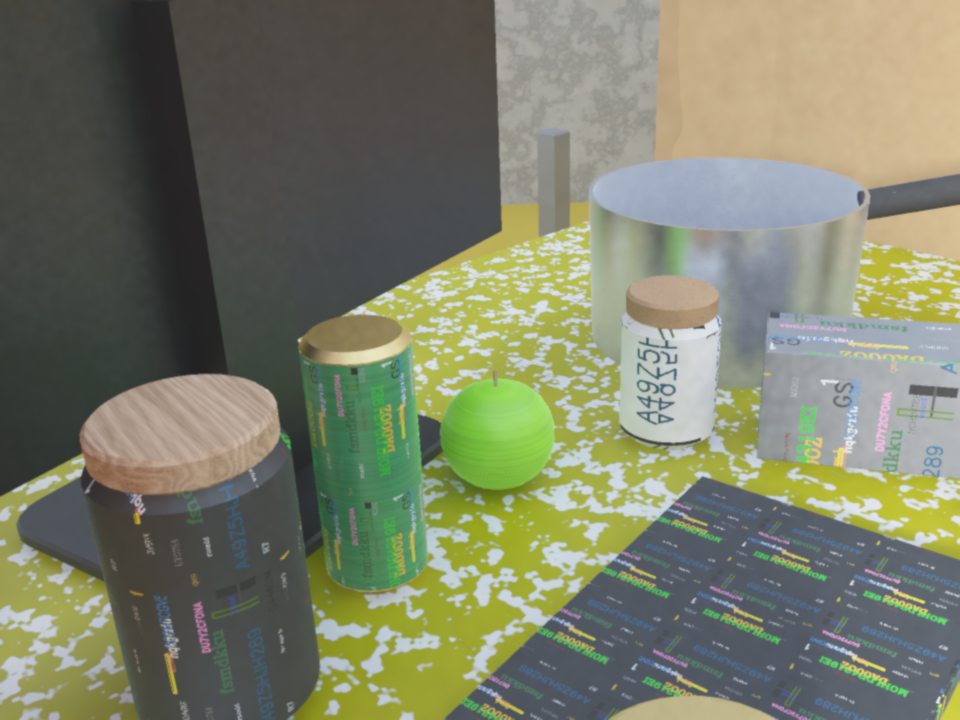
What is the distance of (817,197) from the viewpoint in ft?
2.576

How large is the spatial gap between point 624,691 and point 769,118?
0.739 metres

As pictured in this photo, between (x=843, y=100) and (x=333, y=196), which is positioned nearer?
(x=333, y=196)

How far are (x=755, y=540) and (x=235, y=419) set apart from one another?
0.276 meters

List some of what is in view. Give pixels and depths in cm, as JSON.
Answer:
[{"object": "can", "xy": [366, 450], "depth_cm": 46.5}, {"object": "jar", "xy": [669, 361], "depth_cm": 59.1}]

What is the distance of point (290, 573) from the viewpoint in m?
0.404

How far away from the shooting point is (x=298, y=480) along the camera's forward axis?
23.15 inches

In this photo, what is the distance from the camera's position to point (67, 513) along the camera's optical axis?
1.855 ft

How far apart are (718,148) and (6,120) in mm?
793

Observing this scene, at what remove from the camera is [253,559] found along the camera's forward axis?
0.384 metres

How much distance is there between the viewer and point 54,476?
2.044 ft

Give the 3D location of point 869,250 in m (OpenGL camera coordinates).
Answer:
(0.368, 0.104, -0.944)

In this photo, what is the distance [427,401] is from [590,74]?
2661 mm

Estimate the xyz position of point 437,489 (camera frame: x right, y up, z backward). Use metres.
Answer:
(-0.025, -0.077, -0.592)

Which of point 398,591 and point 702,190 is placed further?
point 702,190

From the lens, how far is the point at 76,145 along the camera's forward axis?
458 millimetres

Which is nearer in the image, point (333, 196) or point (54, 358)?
point (54, 358)

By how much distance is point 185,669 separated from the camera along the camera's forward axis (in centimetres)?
39.1
